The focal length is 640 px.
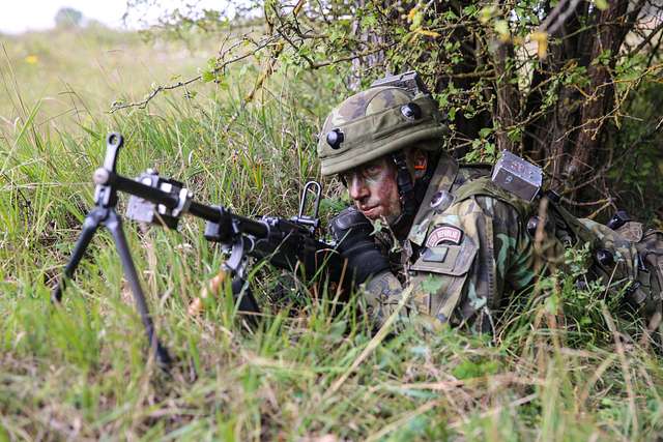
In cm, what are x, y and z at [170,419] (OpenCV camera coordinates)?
(-53, 65, 212)

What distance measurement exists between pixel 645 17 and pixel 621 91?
67 centimetres

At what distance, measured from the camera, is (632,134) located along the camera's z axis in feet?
16.1

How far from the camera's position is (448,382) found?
93.4 inches

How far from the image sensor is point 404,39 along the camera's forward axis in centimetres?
321

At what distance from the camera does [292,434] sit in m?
2.08

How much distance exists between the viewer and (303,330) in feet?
8.22

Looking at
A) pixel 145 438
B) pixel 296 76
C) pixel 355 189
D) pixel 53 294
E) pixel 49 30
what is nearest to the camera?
pixel 145 438

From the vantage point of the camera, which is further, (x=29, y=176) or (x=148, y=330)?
(x=29, y=176)

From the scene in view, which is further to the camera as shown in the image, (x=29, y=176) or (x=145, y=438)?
(x=29, y=176)

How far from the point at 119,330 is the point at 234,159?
179 cm

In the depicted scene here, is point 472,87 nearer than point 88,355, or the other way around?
point 88,355

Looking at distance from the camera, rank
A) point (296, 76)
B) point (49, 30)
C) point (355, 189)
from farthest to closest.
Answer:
point (49, 30), point (296, 76), point (355, 189)

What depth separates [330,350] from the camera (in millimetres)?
2572

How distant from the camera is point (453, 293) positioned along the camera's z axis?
2.92m

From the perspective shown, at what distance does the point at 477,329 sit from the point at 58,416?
5.84 feet

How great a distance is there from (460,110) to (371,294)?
6.44 feet

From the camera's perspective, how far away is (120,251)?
2.22 metres

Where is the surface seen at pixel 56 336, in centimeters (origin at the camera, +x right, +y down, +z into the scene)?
(-94, 40, 221)

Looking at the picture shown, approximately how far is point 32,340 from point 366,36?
2936mm

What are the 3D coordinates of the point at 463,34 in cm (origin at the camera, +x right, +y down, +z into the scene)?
(88, -125, 431)

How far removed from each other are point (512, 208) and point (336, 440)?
1.61 m

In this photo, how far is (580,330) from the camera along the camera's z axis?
128 inches
